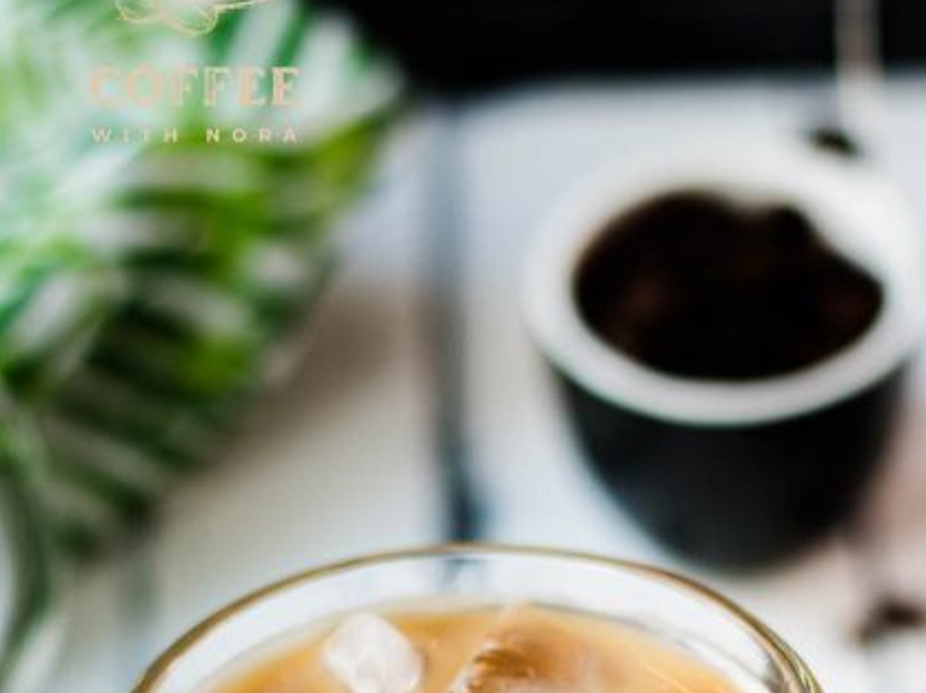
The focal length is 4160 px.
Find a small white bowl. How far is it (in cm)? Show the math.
Location: (738, 429)
Opposite edges: (709, 560), (769, 138)
Size in the image = sqrt((769 - 709)**2 + (560 - 138)**2) = 426 px
True size ~ 7.3 cm
Distance = focal length * true size / size in the image = 4160 * 7.3 / 426 = 71.3 cm
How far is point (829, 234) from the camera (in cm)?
74.0
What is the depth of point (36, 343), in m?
0.69
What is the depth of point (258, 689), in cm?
51.4
